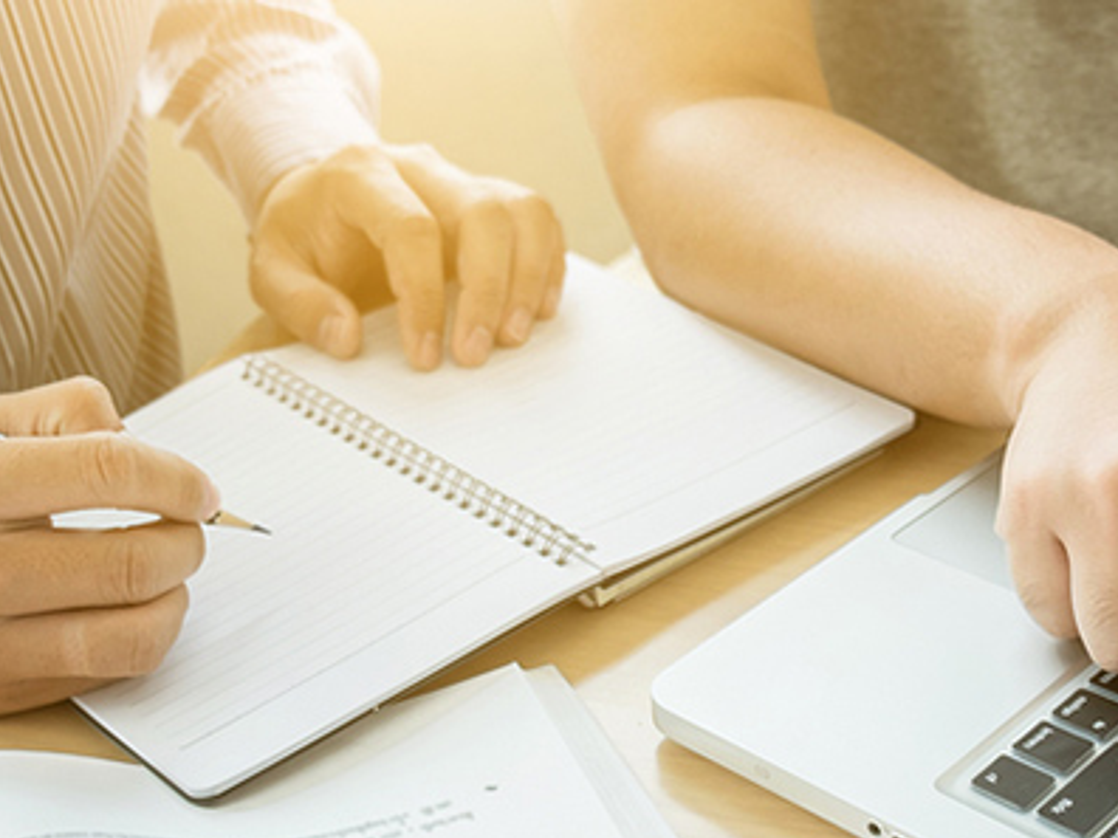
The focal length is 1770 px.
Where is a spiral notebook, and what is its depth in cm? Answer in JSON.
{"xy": [455, 506], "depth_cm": 60.6}
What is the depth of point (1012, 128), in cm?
86.5
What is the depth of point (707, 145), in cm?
71.9
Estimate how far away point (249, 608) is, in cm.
57.0
